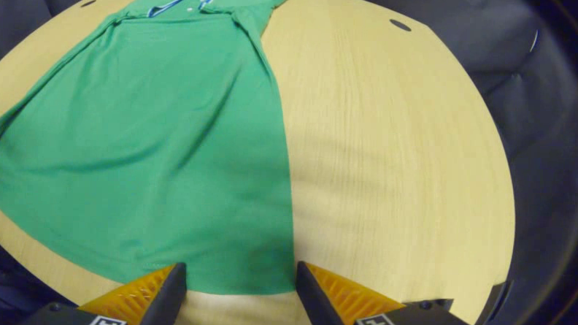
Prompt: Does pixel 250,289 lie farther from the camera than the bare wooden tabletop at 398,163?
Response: no

